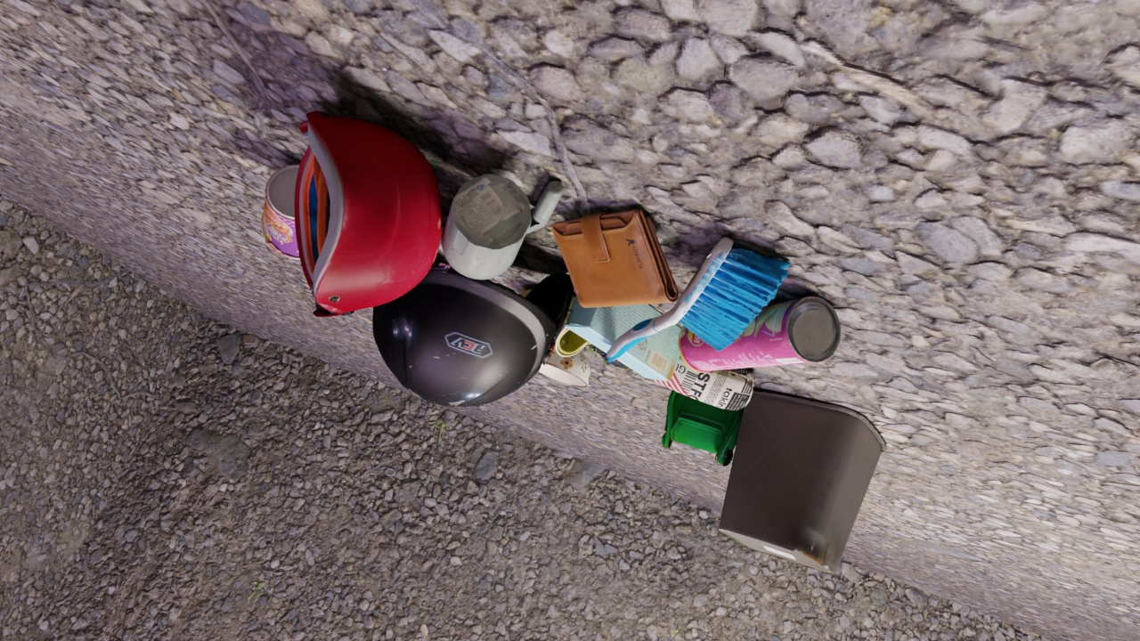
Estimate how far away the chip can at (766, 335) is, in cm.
92.4
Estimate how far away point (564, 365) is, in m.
1.400
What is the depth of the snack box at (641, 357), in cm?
108.1
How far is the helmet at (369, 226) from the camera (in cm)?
87.7
